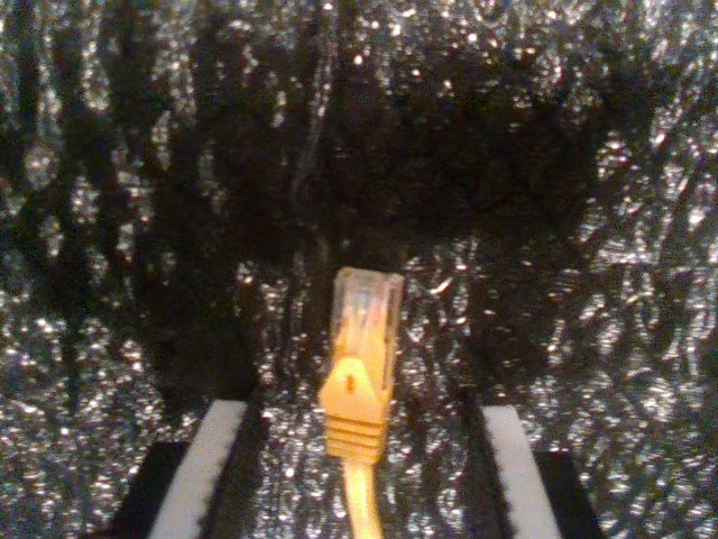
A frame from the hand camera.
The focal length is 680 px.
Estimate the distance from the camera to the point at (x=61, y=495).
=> 13.6 cm or so.
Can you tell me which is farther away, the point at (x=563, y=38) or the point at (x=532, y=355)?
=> That's the point at (x=532, y=355).
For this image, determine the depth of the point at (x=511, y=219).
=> About 12.1 cm from the camera.
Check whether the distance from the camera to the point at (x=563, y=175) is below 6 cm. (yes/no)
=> no
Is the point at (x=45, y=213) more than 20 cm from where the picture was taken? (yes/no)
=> no
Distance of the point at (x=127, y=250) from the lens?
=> 11.4 cm or so.
